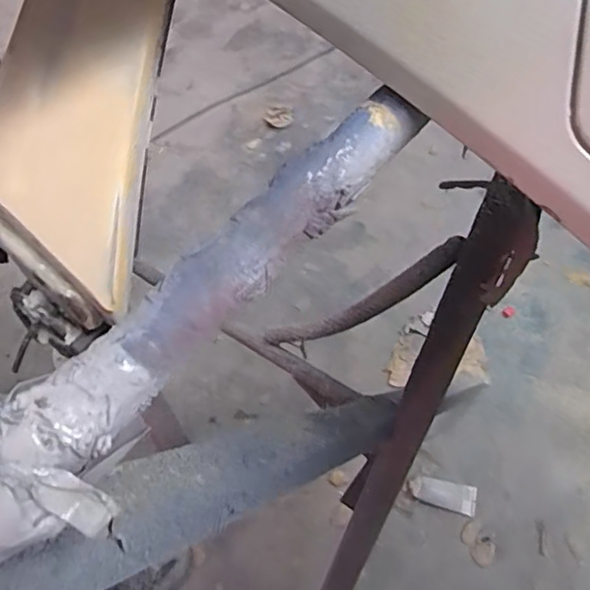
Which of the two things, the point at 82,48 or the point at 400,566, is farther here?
the point at 400,566

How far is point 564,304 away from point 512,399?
236 mm

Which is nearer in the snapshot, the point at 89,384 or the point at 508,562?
the point at 89,384

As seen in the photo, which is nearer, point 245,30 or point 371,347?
point 371,347

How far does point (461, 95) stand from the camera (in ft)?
0.658

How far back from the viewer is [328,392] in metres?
0.679

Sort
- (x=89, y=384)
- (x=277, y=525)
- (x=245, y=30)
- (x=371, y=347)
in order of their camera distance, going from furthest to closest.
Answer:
1. (x=245, y=30)
2. (x=371, y=347)
3. (x=277, y=525)
4. (x=89, y=384)

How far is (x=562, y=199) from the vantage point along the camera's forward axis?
200 mm

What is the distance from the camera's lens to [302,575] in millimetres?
1008

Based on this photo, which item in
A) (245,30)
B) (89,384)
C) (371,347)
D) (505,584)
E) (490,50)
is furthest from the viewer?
(245,30)

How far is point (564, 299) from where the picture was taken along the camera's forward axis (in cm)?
121.3

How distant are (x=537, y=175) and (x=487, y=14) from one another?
56mm

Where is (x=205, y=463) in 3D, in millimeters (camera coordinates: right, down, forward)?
(-55, 104, 361)

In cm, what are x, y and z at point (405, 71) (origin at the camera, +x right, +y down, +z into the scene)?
(3.9, -8.0, 20.7)

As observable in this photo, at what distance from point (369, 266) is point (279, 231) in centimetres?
113.4

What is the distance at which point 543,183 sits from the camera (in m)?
0.201

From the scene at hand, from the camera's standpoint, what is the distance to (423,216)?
1.383 metres

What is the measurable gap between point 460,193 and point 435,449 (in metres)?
0.617

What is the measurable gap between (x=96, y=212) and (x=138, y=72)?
0.054 m

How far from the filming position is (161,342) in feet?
0.585

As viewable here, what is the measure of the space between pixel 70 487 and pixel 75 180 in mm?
99

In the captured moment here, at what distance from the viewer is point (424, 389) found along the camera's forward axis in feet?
2.025

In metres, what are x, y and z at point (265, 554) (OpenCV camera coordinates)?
(-0.053, 0.464, 1.041)
